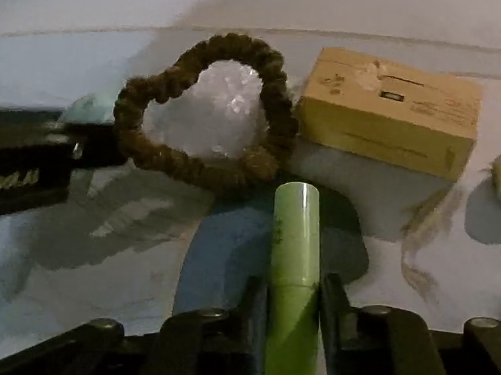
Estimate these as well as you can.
What's the real length of the cardboard box located at (394,113), longest dimension? [cm] Reply in plain English. -> 6.9cm or so.
How wide is the cardboard box located at (394,113) where the fingers would close on it? [cm] Reply in plain English. -> Approximately 4.1cm.
I want to know how far the cardboard box located at (394,113) is from the camera. [cm] Reply in plain English. -> Somewhere near 18.4cm.
